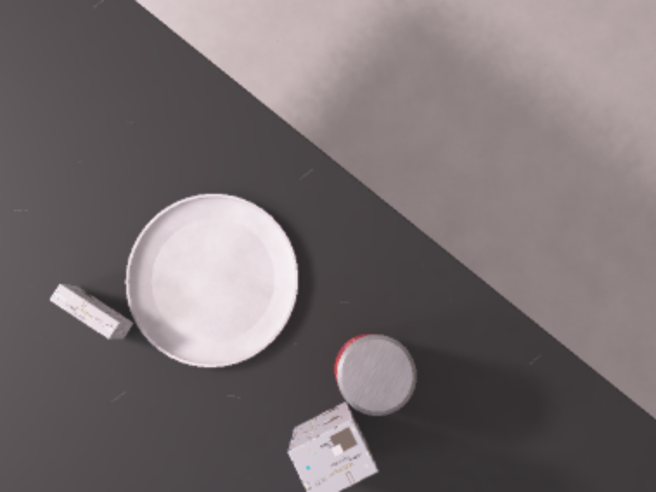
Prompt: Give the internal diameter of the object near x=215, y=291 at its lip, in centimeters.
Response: 18.1

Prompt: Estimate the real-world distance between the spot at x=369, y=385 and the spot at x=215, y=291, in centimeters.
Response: 21.3

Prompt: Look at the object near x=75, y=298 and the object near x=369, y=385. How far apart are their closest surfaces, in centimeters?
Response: 22.3

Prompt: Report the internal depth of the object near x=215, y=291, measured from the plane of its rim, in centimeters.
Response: 1.1

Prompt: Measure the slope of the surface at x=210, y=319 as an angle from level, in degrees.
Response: 0

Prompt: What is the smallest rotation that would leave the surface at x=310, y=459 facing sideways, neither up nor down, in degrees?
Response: 90

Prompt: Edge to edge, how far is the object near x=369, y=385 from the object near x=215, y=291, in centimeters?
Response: 6.4

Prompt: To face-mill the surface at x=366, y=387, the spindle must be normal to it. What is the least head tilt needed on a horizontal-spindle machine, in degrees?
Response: 90

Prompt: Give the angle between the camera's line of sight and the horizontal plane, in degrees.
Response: 84

